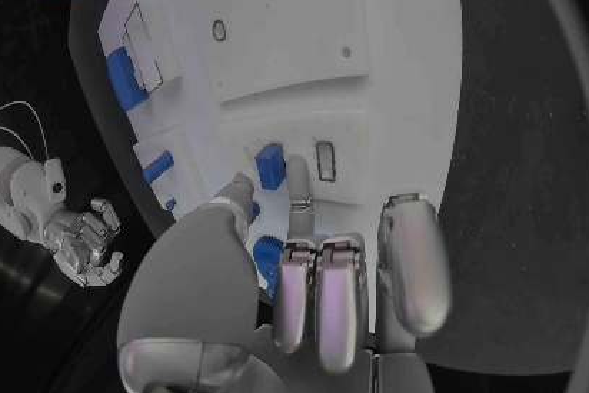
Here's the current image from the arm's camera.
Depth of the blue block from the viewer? roughly 121 millimeters
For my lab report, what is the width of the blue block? roughly 19 millimeters
